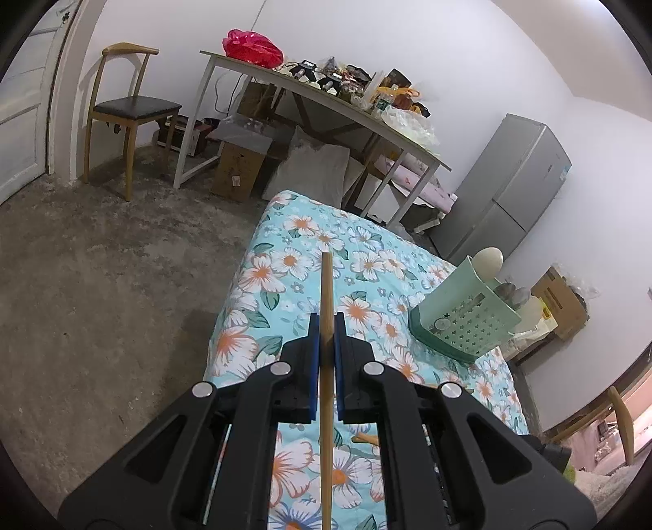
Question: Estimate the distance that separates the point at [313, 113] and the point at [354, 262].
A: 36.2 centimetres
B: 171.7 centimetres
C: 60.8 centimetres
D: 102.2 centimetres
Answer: B

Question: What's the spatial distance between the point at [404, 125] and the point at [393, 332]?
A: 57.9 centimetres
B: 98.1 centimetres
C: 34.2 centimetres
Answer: B

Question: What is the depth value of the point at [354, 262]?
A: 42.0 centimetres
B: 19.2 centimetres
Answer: A

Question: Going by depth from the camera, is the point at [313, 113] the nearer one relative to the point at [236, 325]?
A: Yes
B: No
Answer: B

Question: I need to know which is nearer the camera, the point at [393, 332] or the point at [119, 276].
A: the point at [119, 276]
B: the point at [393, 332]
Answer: B

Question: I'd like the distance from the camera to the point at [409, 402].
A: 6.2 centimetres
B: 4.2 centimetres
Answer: A

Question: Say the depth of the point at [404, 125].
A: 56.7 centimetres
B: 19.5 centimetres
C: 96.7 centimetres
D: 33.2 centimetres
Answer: C

